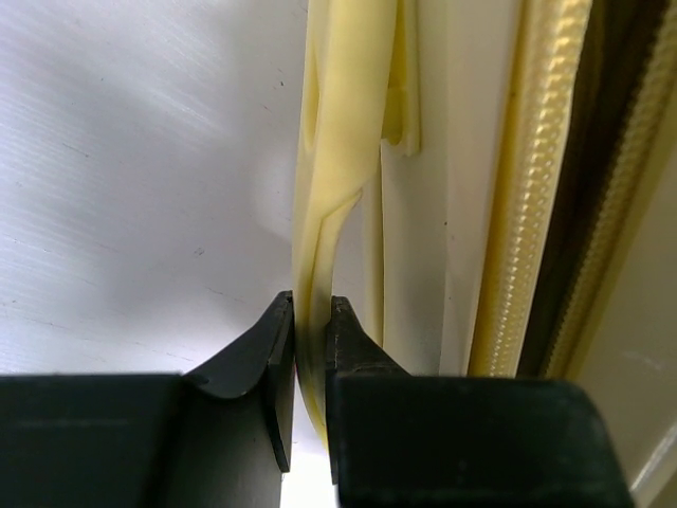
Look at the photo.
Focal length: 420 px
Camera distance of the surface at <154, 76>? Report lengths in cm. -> 13.8 cm
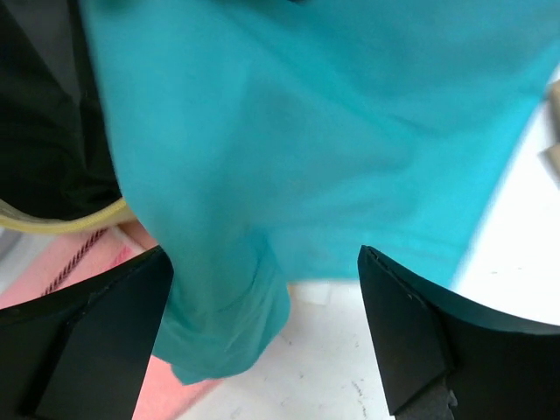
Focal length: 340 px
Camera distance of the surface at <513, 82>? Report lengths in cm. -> 28.9 cm
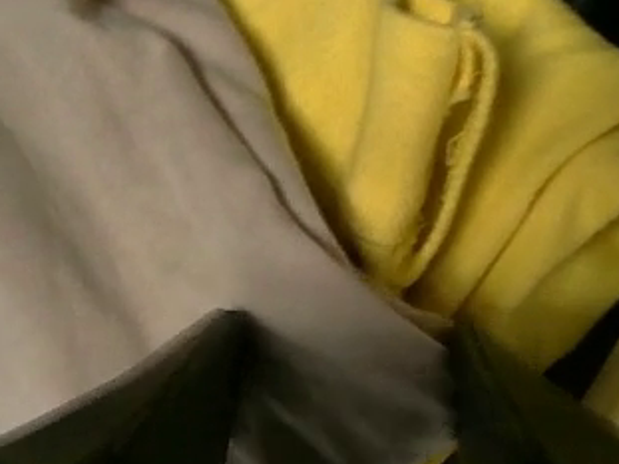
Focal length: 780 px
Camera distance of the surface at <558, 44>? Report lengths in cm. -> 15.4 cm
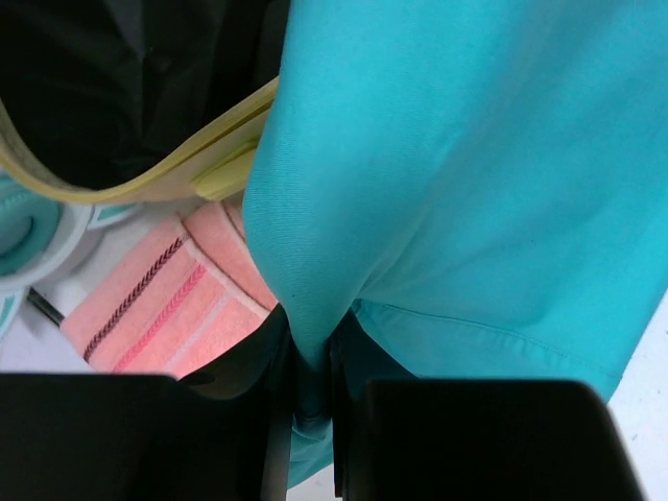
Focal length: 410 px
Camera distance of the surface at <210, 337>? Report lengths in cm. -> 30.7 cm
